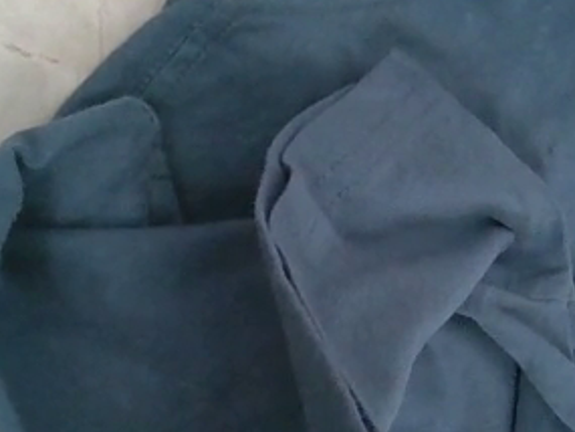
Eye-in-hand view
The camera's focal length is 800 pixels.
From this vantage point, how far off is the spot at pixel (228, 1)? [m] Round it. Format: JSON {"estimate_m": 0.21}
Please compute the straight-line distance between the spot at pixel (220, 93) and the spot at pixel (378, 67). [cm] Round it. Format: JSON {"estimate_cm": 4}
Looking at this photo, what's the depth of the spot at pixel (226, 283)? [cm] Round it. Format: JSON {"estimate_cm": 20}
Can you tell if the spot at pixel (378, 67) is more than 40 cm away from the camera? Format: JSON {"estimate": false}
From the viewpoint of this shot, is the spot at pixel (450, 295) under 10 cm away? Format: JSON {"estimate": false}
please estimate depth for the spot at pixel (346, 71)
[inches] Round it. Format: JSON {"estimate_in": 9}
